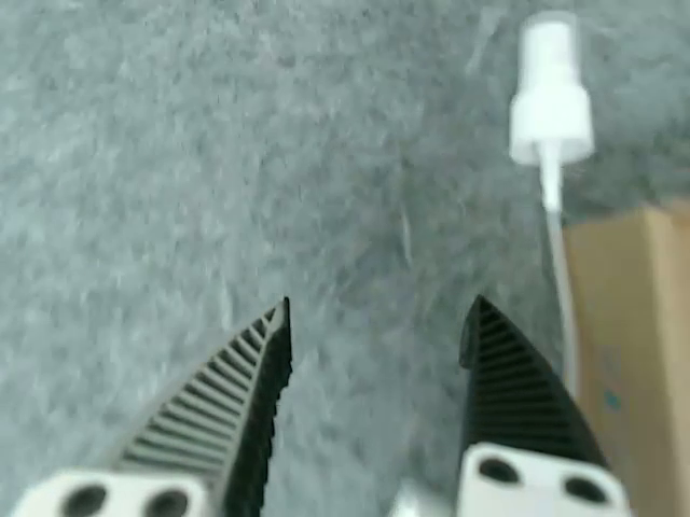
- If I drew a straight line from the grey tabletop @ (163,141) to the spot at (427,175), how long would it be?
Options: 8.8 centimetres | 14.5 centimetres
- 8.8 centimetres
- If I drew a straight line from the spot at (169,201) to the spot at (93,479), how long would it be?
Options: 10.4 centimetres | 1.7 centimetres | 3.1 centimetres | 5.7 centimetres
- 10.4 centimetres
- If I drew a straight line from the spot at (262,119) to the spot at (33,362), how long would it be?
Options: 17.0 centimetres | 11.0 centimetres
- 11.0 centimetres
